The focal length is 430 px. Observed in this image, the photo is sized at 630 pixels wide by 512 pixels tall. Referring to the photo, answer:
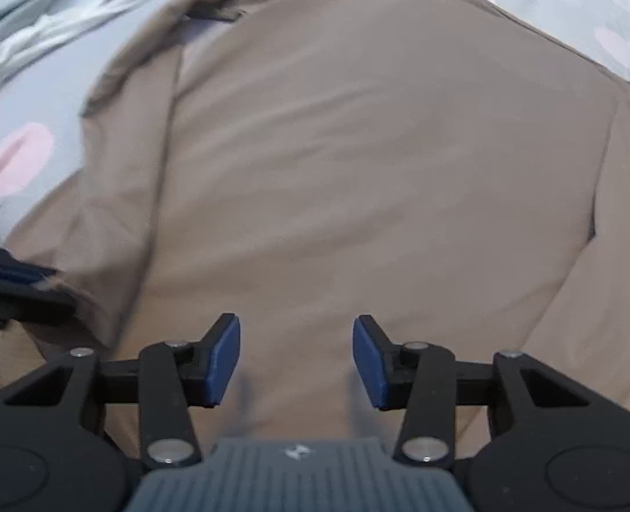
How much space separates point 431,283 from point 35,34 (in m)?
0.395

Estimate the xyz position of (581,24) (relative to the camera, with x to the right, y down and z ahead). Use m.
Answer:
(0.271, -0.225, 0.331)

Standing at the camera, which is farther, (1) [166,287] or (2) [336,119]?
(2) [336,119]

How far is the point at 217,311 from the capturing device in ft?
0.685

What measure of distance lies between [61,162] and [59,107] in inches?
2.44

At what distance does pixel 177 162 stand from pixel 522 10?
0.344 m

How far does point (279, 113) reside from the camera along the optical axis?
26.6cm

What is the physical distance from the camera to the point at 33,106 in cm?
28.5

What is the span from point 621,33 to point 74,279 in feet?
1.720

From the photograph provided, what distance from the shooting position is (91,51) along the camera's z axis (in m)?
0.312

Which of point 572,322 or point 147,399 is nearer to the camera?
point 147,399

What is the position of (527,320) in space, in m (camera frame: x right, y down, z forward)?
(0.108, 0.034, 0.202)

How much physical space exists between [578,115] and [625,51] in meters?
0.155

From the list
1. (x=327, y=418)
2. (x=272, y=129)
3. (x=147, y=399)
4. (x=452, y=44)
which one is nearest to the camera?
(x=147, y=399)

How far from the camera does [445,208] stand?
0.764 ft

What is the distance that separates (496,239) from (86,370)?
20.8 cm

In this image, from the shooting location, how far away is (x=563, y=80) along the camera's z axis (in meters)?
0.285

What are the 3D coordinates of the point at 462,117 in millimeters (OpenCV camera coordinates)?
(97, -89, 264)

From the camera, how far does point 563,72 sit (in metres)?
0.291

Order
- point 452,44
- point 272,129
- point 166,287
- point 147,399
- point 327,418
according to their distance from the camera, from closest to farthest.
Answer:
point 147,399 → point 327,418 → point 166,287 → point 272,129 → point 452,44

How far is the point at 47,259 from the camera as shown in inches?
8.75

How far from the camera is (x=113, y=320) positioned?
198 mm

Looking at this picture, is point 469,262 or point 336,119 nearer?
point 469,262
